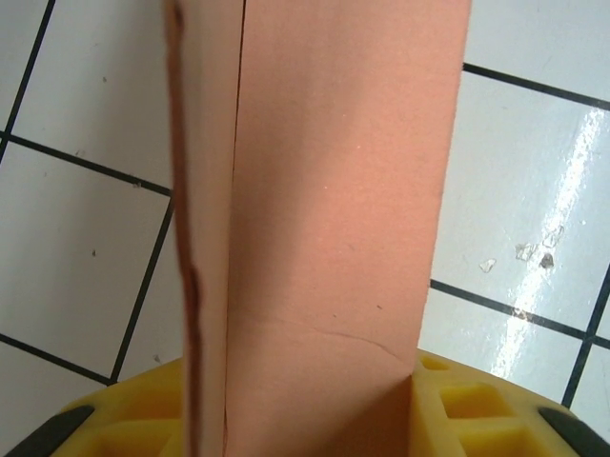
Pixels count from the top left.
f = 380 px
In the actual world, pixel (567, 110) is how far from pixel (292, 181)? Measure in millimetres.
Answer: 164 millimetres
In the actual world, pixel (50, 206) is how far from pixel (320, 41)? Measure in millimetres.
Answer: 189 millimetres
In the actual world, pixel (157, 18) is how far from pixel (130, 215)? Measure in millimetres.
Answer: 102 millimetres
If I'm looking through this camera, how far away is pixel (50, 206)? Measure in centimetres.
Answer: 19.4 centimetres
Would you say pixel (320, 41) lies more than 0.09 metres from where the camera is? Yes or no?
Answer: No
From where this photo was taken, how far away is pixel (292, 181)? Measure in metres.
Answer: 0.066 metres
